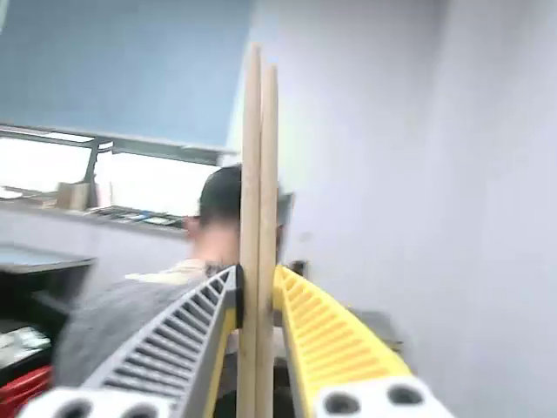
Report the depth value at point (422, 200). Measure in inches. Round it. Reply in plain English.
Point (422, 200) lies at roughly 75 inches from the camera.
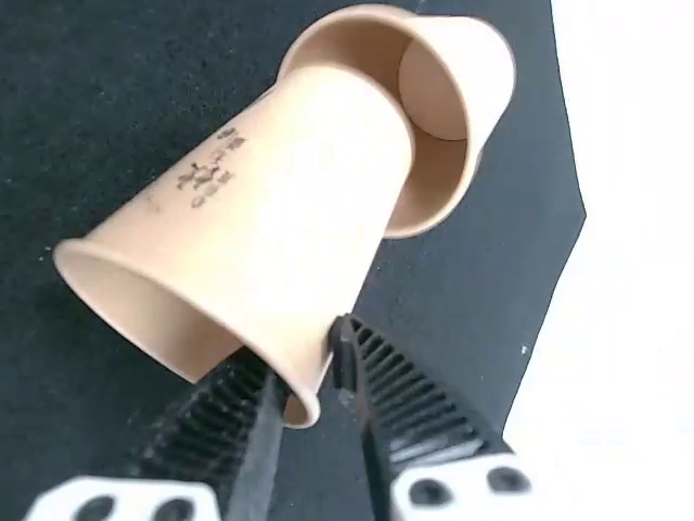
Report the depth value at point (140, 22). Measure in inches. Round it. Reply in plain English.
Point (140, 22) lies at roughly 6 inches from the camera.
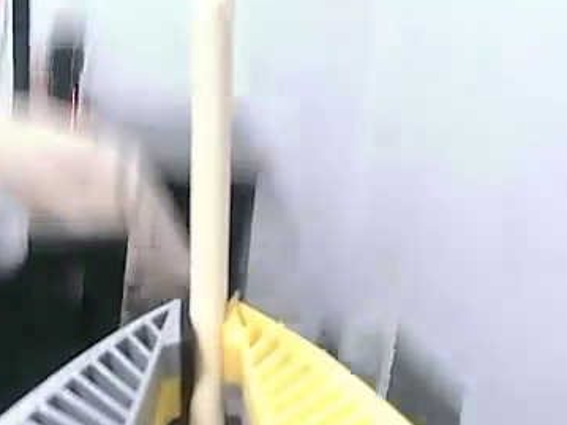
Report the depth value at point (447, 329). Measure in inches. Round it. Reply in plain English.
Point (447, 329) lies at roughly 53 inches from the camera.
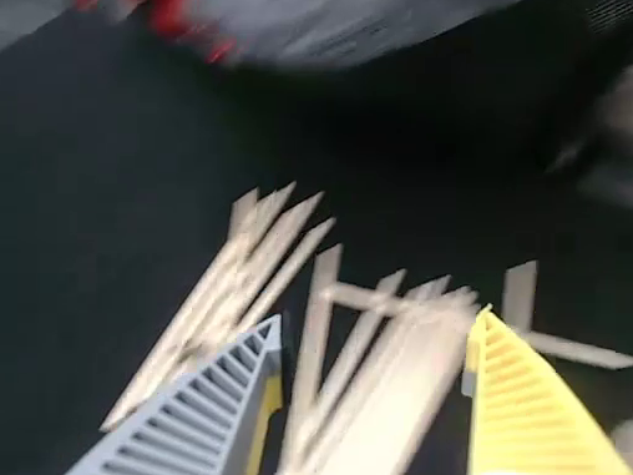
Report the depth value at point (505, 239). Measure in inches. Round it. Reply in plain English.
Point (505, 239) lies at roughly 15 inches from the camera.
